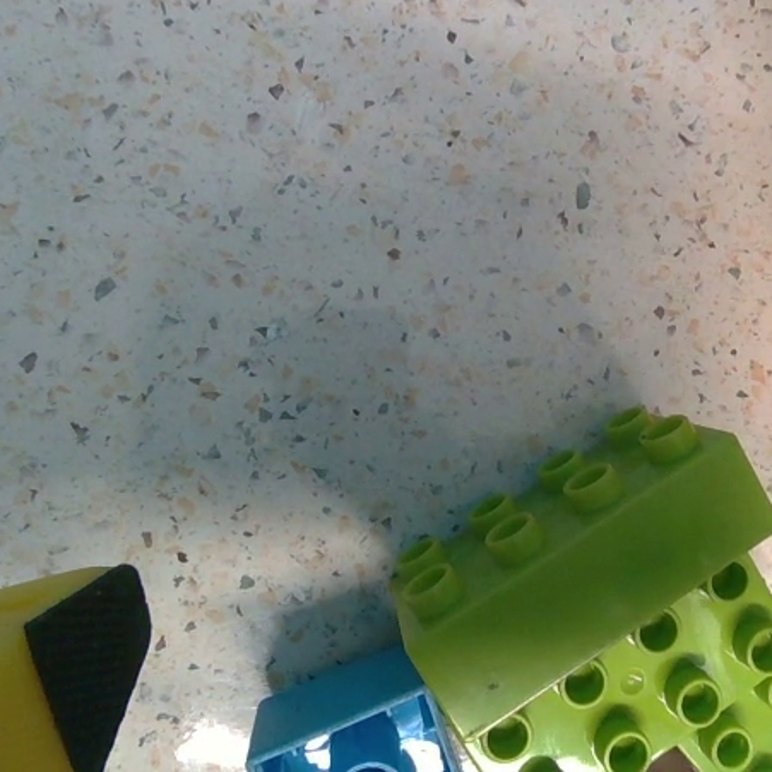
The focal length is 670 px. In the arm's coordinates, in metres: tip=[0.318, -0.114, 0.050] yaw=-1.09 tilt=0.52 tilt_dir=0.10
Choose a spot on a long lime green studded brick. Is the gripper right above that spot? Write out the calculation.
Long lime green studded brick: at (593, 541)
Spot straight below the gripper: (444, 573)
Offset right in the picture: about 0.023 m
Offset up in the picture: about 0.006 m
Picture right, in the arm's axes = (cos(yaw), sin(yaw)) = (cos(-1.09), sin(-1.09)) = (0.462, -0.887)
Picture up, in the arm's axes = (-sin(yaw), cos(yaw)) = (0.887, 0.462)
Move = offset right * picture right + offset up * picture up = 0.023 * (0.462, -0.887) + 0.006 * (0.887, 0.462) = (0.016, -0.018) m
Goal = tip + move = (0.318, -0.114) + (0.016, -0.018) = (0.334, -0.132) m
Distance to move = sqrt(0.016^2 + (-0.018)^2) = 0.024 m
Lined up (within 0.02 m)? 0.024 >= 0.02, so no
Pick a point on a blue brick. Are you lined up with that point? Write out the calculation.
Blue brick: at (343, 723)
Spot straight below the gripper: (444, 573)
Offset right in the picture: about -0.016 m
Offset up in the picture: about -0.024 m
Picture right, in the arm's axes = (cos(yaw), sin(yaw)) = (cos(-1.09), sin(-1.09)) = (0.462, -0.887)
Picture up, in the arm's axes = (-sin(yaw), cos(yaw)) = (0.887, 0.462)
Move = offset right * picture right + offset up * picture up = -0.016 * (0.462, -0.887) + (-0.024) * (0.887, 0.462) = (-0.029, 0.003) m
Goal = tip + move = (0.318, -0.114) + (-0.029, 0.003) = (0.289, -0.111) m
Distance to move = sqrt((-0.029)^2 + 0.003^2) = 0.029 m
Lined up (within 0.02 m)? 0.029 >= 0.02, so no
